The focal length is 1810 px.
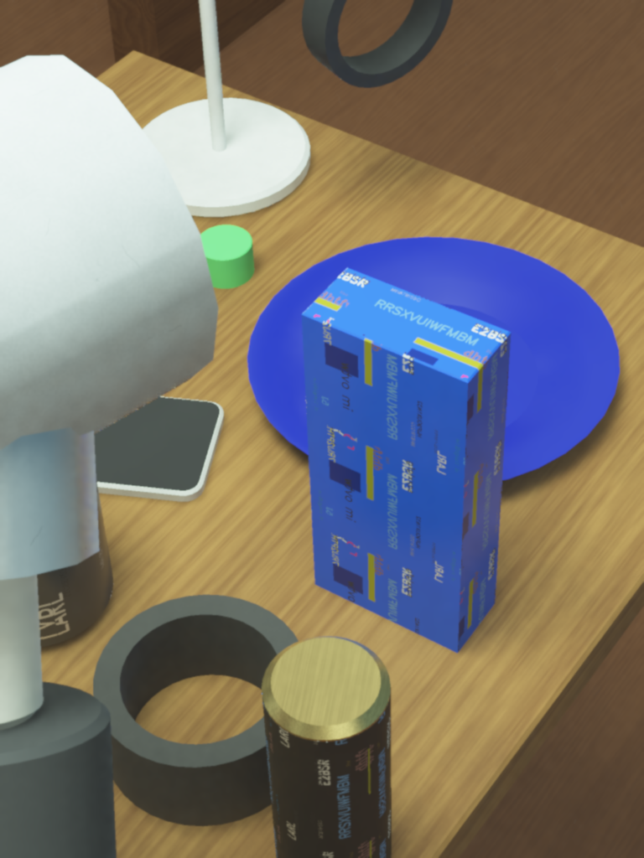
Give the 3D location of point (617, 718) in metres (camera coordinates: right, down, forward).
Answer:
(0.319, 0.313, 1.951)

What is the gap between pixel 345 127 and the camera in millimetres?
2735

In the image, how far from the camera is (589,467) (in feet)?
3.293

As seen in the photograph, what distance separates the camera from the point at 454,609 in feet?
2.924

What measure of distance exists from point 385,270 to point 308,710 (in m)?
0.438

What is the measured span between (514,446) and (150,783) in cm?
29.5

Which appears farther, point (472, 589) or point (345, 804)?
point (472, 589)

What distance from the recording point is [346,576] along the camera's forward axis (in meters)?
0.927

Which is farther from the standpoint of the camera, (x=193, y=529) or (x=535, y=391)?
(x=535, y=391)

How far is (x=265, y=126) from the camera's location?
1.219 meters

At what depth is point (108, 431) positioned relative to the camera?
1024mm

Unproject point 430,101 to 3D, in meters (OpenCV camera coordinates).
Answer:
(0.167, -0.503, 2.777)

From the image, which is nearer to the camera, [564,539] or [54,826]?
[54,826]

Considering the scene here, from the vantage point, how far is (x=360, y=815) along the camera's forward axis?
766 millimetres

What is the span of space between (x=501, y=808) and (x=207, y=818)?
3.547ft

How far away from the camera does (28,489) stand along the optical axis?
0.476 meters

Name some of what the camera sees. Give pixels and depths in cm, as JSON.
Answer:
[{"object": "can", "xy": [329, 750], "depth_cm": 72.7}]

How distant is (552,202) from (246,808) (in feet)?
6.082
